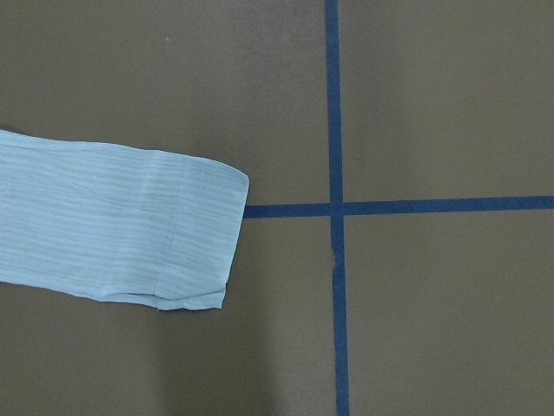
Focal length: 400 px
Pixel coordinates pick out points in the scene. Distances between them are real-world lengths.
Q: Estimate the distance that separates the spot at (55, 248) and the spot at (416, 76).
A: About 313 mm.
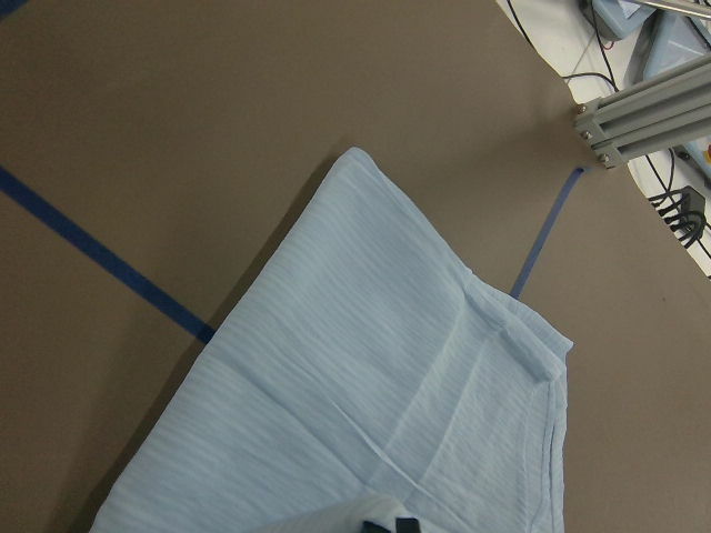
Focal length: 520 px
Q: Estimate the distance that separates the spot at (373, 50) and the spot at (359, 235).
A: About 152 mm.
